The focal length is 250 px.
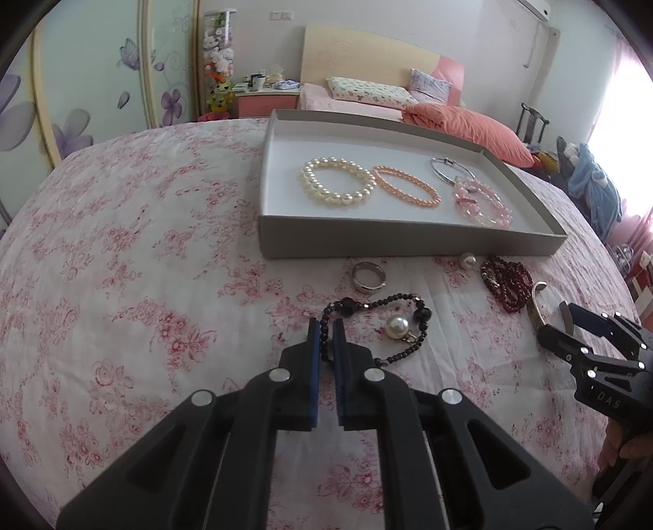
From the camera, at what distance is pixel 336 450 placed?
91mm

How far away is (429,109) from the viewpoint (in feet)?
3.44

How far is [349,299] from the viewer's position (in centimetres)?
14.0

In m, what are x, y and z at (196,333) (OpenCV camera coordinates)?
(-0.068, 0.035, 0.117)

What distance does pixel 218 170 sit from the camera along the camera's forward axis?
0.704 ft

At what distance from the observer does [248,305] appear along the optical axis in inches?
5.21

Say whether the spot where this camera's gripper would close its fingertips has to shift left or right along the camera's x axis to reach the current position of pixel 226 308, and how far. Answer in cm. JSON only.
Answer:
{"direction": "left", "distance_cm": 5.4}

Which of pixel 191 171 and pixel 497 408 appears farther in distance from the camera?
pixel 191 171

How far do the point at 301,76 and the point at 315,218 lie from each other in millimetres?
2099

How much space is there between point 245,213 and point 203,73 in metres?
2.10

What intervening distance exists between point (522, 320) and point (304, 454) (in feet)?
0.58

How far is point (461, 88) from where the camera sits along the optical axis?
1.66 metres

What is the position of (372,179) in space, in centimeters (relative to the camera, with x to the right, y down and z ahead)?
(4.3, -7.9, 21.7)

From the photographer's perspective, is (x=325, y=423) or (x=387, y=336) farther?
(x=387, y=336)

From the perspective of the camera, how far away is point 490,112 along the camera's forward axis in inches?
75.80

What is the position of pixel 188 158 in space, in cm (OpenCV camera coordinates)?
(-15.0, -11.7, 22.7)

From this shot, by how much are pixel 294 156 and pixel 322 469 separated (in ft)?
0.84

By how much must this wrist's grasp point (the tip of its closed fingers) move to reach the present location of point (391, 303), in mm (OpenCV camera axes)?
(40, -13, 15)

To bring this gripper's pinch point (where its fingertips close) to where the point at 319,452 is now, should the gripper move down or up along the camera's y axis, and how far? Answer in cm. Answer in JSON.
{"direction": "down", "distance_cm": 4.8}

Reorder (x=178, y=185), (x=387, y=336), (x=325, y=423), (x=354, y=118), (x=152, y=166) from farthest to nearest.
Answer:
(x=354, y=118) → (x=152, y=166) → (x=178, y=185) → (x=387, y=336) → (x=325, y=423)

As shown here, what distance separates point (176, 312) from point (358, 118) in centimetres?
28.9

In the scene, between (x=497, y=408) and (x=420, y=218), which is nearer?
(x=497, y=408)

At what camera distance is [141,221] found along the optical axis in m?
0.16

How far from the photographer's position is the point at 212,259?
148mm

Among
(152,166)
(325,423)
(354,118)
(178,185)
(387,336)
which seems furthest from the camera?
(354,118)

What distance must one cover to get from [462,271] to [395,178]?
119 millimetres

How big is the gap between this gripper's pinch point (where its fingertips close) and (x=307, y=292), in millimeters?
26
